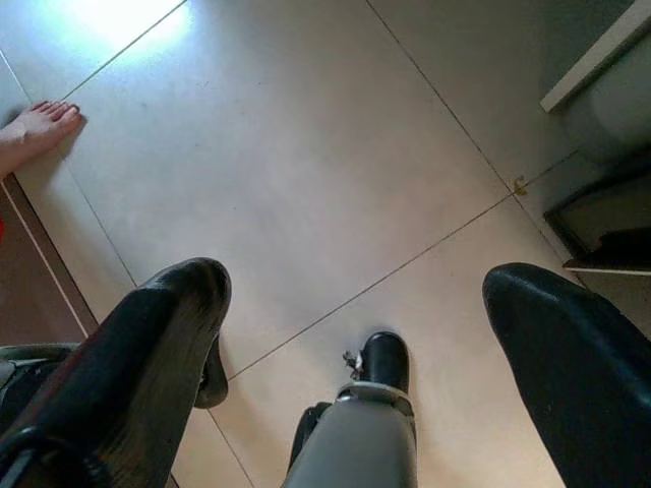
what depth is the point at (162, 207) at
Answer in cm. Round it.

The depth is 68 centimeters.

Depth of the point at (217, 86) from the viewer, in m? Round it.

Around 0.67 meters.

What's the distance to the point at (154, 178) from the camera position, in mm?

Around 685 millimeters.

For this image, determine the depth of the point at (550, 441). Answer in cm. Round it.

It's about 8 centimeters away.

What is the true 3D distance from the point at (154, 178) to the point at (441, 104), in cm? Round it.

The distance is about 47 centimeters.

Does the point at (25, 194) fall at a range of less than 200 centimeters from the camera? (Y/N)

Y

